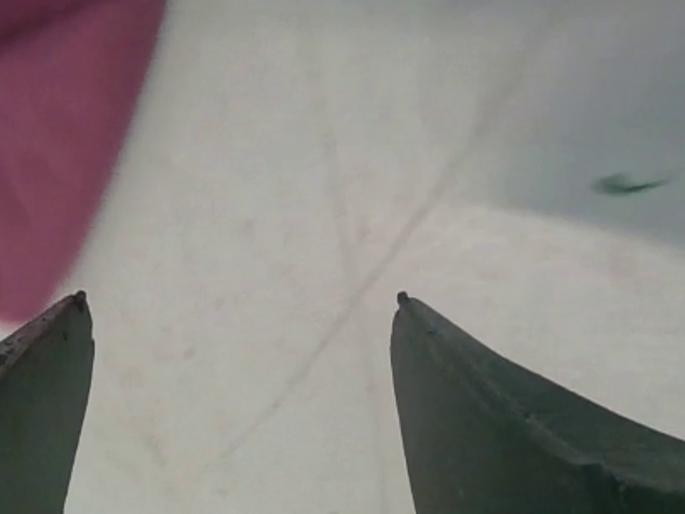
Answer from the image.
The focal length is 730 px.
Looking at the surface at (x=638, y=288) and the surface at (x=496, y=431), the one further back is the surface at (x=638, y=288).
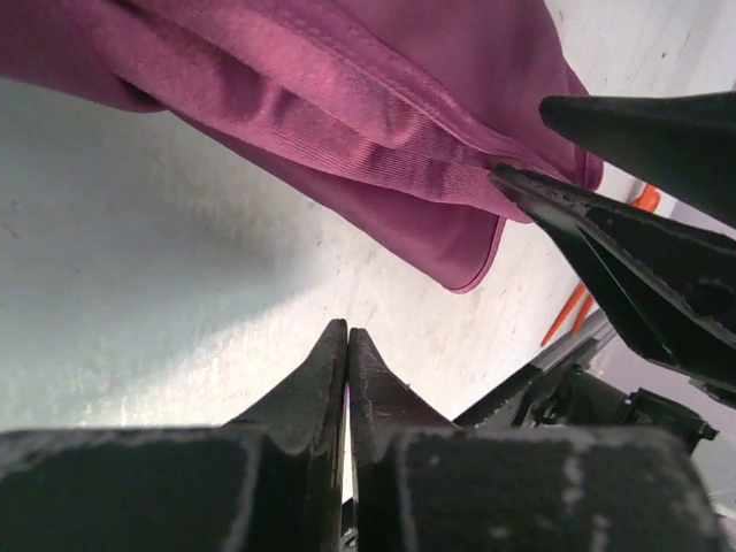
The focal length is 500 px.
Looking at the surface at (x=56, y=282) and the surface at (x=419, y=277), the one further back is the surface at (x=419, y=277).
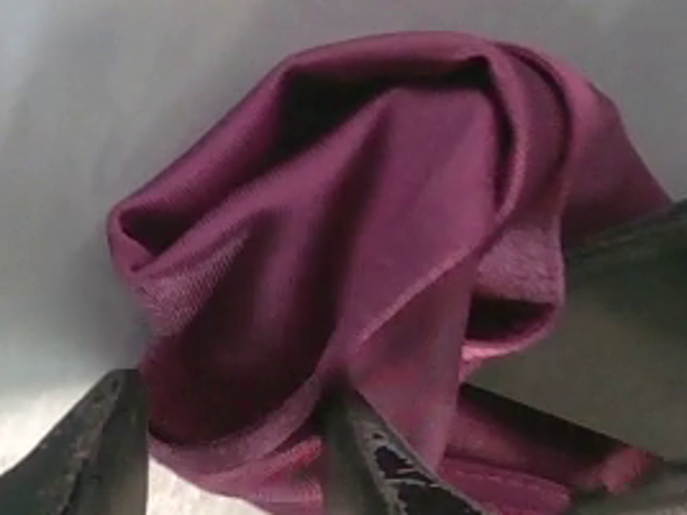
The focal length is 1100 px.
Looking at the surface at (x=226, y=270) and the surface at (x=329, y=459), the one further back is the surface at (x=226, y=270).
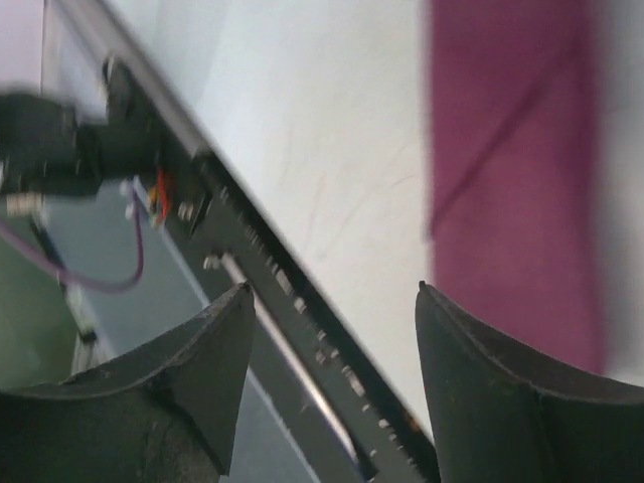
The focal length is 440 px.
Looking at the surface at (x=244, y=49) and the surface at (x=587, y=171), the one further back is the surface at (x=244, y=49).
